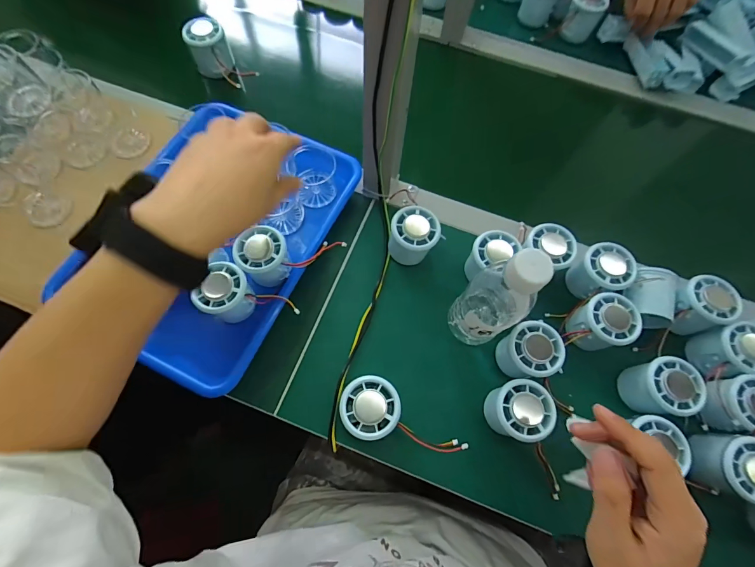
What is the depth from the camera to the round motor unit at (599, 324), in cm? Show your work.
Edge pixels: (564, 325), (642, 325)
True size across the line of sight ≈ 8.8 cm
Apparent size = 642 - 564 = 78 px
Focal length ≈ 360 px
Distance = focal length × true size / apparent size = 360 × 8.8 / 78 = 40.6 cm
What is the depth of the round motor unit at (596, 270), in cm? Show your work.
Edge pixels: (566, 271), (637, 271)
True size across the line of sight ≈ 8.4 cm
Apparent size = 637 - 566 = 71 px
Distance = focal length × true size / apparent size = 360 × 8.4 / 71 = 42.6 cm
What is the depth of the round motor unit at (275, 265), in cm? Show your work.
Edge pixels: (232, 254), (345, 244)
True size across the line of sight ≈ 13.2 cm
Apparent size = √((345 - 232)² + (254 - 244)²) = 113 px
Distance = focal length × true size / apparent size = 360 × 13.2 / 113 = 42.1 cm
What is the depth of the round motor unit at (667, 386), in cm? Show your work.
Edge pixels: (616, 386), (706, 386)
True size across the line of sight ≈ 9.6 cm
Apparent size = 706 - 616 = 90 px
Distance = focal length × true size / apparent size = 360 × 9.6 / 90 = 38.4 cm
